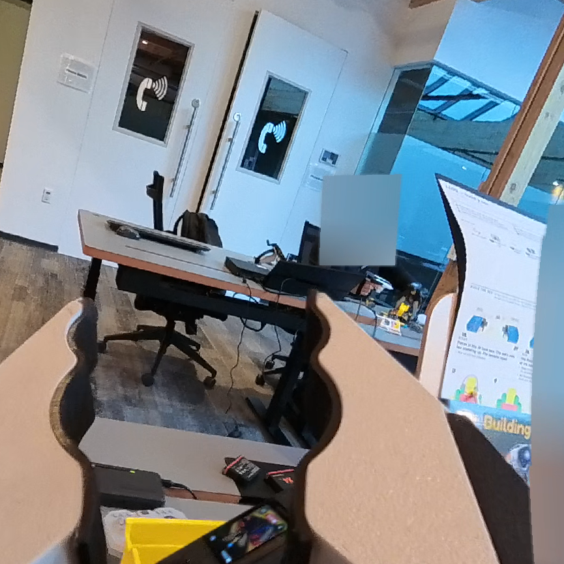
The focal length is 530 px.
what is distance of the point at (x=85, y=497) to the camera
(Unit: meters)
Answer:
Somewhere near 0.070 m.
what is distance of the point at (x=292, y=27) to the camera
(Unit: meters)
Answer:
Somewhere near 4.795 m.
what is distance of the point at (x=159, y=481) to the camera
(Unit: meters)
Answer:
Somewhere near 0.622 m.
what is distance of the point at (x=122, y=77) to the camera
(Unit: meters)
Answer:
Somewhere near 4.383 m.
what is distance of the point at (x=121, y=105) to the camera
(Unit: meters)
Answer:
Somewhere near 4.434 m.
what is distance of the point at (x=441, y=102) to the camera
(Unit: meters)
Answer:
Somewhere near 4.970 m.
